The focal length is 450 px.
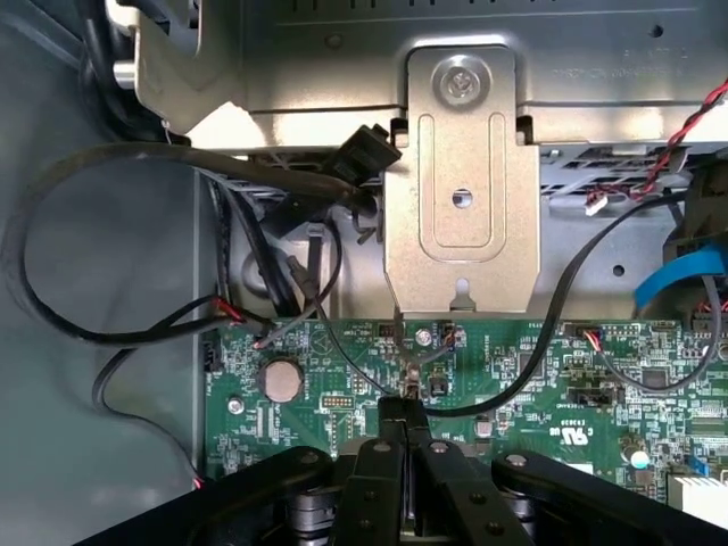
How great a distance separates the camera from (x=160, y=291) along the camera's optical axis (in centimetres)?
19.0

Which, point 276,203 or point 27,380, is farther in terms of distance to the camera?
point 276,203

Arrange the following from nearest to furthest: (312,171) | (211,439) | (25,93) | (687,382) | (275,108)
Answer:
(25,93) → (275,108) → (312,171) → (687,382) → (211,439)

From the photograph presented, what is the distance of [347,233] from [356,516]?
17.4 centimetres

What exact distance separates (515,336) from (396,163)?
0.118m

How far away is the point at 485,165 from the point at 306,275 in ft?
0.262

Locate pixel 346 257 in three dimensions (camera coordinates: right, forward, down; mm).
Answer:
(-9, 237, -11)

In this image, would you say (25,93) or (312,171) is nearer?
(25,93)

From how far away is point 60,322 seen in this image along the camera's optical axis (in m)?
0.117

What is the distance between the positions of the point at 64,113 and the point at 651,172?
207 mm

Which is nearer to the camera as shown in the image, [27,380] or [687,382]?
[27,380]

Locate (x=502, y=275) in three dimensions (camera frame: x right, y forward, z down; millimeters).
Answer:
(43, 138, -1)

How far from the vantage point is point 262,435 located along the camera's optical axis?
225 mm

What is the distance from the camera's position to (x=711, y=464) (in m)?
0.209

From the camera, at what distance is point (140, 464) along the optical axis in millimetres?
174

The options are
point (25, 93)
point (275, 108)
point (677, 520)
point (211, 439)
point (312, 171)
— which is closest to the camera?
point (677, 520)

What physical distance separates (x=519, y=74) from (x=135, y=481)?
0.657 feet

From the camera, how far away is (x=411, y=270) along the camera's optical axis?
0.457 ft

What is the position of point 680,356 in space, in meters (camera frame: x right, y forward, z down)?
(0.151, 0.212, 0.038)

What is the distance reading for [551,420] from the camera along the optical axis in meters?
0.215

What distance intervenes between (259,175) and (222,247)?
0.371ft

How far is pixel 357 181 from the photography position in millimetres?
151

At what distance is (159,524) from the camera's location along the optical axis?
75 mm
